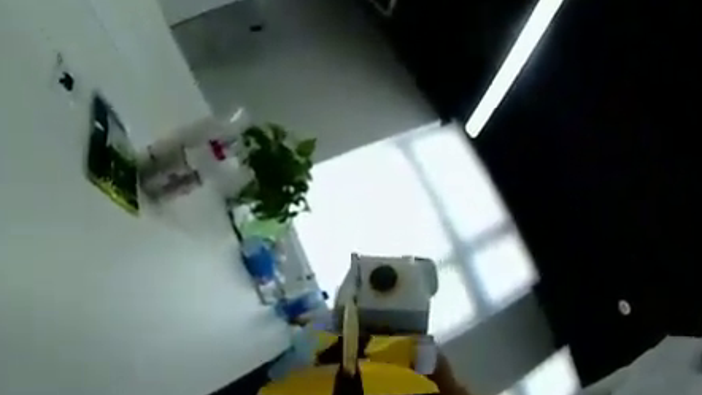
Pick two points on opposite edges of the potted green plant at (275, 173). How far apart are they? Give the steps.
Physical span ≈ 23.5 cm
Edges: (249, 170), (311, 179)
Apparent span = √((311 − 249)² + (179 − 170)²) = 63 px
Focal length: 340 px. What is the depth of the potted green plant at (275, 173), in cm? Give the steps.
Distance = focal length × physical span ÷ apparent span = 340 × 23.5 ÷ 63 = 126.8 cm
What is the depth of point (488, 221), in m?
2.736
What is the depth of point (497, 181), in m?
2.858
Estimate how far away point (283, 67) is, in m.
2.979
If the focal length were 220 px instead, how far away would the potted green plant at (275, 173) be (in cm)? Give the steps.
Distance = focal length × physical span ÷ apparent span = 220 × 23.5 ÷ 63 = 82.1 cm
